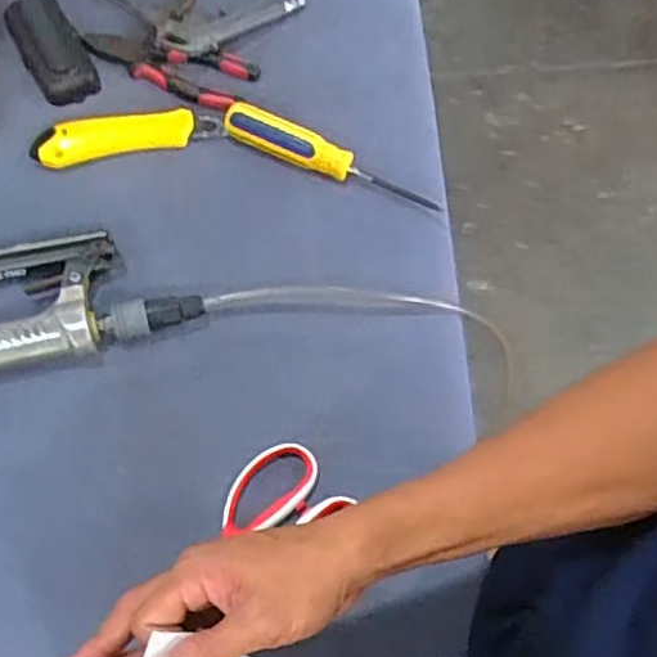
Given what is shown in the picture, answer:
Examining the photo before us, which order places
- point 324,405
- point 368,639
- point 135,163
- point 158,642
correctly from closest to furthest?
point 158,642
point 368,639
point 324,405
point 135,163

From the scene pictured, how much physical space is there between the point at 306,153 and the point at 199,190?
0.319 ft

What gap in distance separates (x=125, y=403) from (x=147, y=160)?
22.2 cm

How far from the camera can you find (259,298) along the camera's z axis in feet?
2.073

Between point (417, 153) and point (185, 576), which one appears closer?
point (185, 576)

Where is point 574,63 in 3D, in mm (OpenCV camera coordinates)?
(513, -548, 1739)

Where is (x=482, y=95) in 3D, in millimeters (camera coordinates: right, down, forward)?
(319, -478, 1709)

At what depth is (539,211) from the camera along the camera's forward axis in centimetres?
157.5

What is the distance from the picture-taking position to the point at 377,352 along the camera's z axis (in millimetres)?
638

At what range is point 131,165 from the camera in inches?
27.06

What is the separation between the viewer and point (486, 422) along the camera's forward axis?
1372 millimetres

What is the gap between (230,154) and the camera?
0.697 metres

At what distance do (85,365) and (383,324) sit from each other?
0.243m

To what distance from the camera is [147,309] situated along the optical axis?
609mm

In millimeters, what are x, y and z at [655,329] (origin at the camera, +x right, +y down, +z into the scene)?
(605, 6, 1480)

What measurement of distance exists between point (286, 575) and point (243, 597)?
0.082 ft

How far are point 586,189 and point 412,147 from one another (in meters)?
0.987

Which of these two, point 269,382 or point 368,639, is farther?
point 269,382

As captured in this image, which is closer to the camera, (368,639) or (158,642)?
(158,642)

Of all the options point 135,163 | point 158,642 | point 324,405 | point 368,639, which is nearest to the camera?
point 158,642

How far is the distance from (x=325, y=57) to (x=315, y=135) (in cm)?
11.0

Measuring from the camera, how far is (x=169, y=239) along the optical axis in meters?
0.670

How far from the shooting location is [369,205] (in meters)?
0.694
